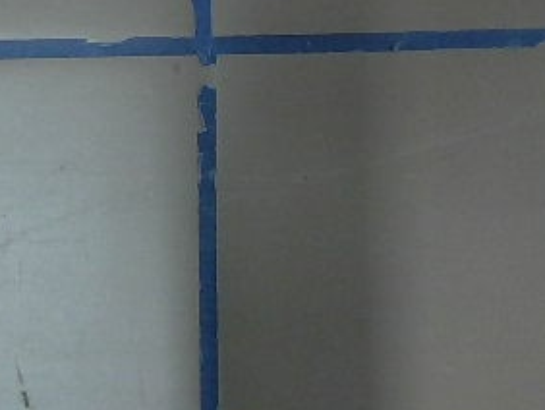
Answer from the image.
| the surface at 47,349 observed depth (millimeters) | 492 |
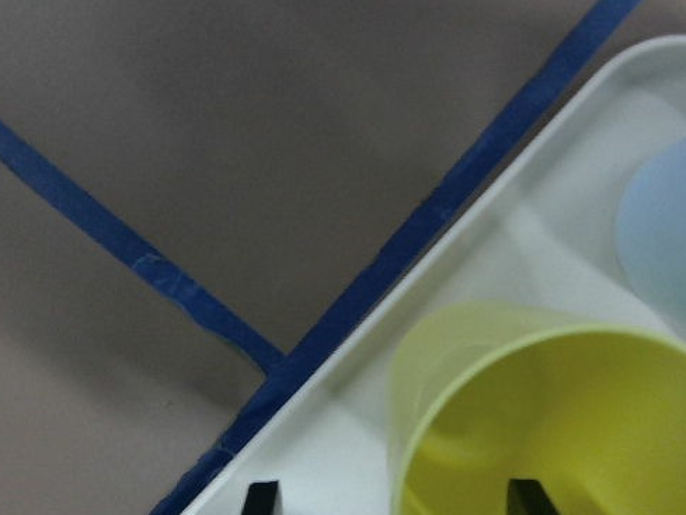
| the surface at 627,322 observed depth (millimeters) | 204 |
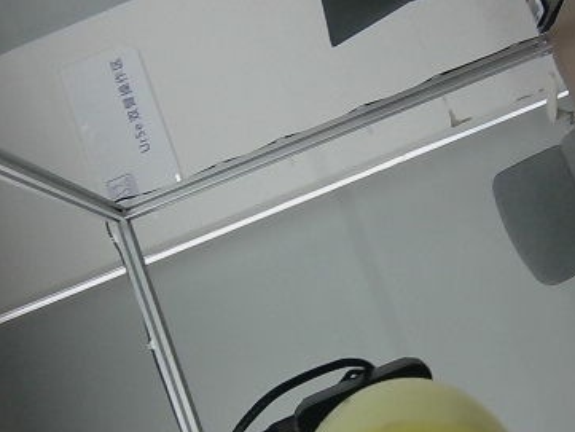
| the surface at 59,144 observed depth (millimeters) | 2981 |
